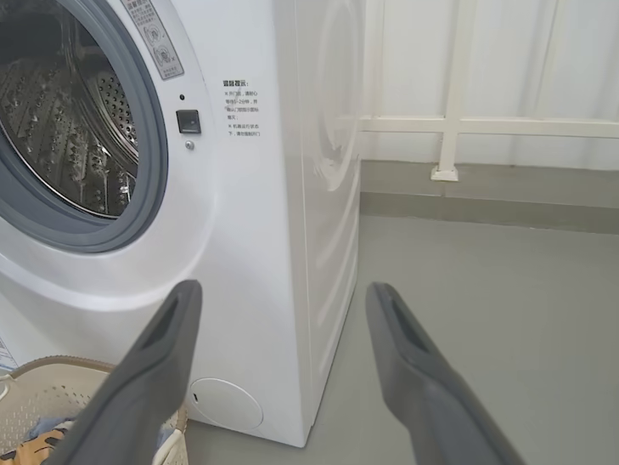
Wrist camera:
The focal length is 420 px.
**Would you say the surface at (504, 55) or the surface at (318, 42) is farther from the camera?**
surface at (504, 55)

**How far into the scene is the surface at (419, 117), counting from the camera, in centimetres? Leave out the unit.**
123.5

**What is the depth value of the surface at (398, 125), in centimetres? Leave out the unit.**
125.4

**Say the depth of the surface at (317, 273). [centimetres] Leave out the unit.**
53.3

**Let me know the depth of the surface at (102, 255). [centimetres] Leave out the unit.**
51.3

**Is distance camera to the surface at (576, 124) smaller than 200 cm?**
Yep.

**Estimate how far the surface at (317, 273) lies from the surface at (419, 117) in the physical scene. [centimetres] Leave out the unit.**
84.8

